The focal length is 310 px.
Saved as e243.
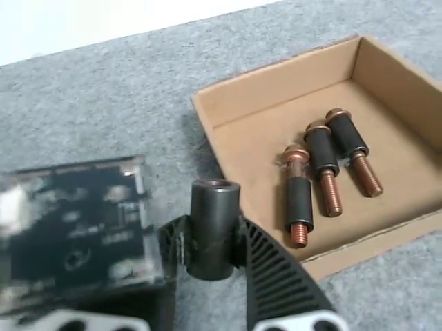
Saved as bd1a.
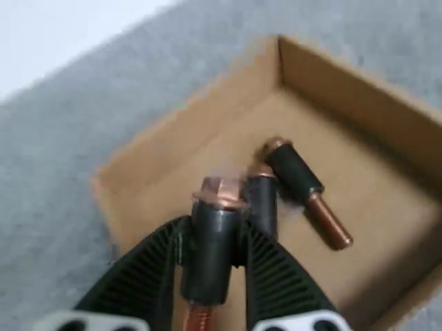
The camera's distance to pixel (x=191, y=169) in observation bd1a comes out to 21 cm.
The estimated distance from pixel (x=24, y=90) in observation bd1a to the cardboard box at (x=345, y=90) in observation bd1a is 33 cm.
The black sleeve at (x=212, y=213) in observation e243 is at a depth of 12 cm.
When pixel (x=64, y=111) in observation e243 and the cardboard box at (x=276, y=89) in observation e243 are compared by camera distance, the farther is pixel (x=64, y=111) in observation e243.
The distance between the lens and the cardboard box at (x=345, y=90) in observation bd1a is 18 cm.
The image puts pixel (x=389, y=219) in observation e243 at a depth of 19 cm.
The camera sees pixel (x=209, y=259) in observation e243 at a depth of 12 cm.
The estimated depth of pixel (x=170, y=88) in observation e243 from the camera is 32 cm.
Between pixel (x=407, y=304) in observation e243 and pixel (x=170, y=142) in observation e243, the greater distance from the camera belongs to pixel (x=170, y=142) in observation e243.
